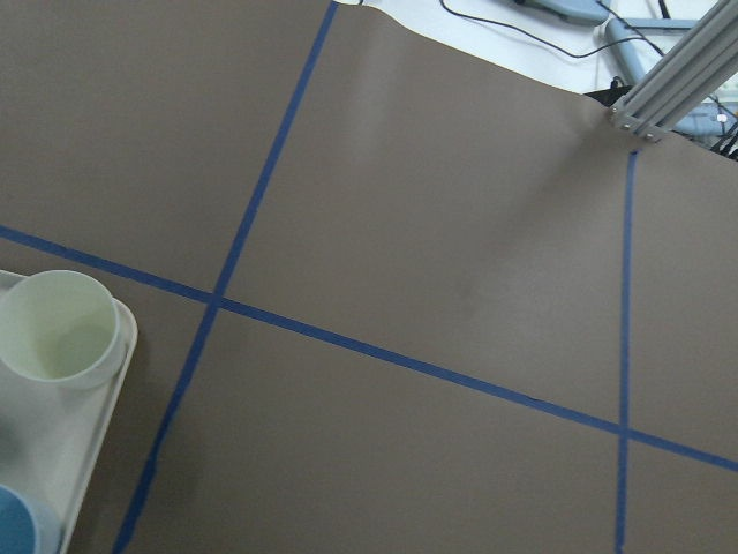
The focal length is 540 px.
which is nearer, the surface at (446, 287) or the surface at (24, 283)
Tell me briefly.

Closer: the surface at (24, 283)

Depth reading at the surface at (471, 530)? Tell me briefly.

Depth: 44.8 cm.

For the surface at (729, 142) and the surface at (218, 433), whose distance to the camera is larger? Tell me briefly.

The farther one is the surface at (729, 142).

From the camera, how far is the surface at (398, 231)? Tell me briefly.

About 53.7 cm from the camera.

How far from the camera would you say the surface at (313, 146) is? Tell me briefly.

It's 55.1 cm away.

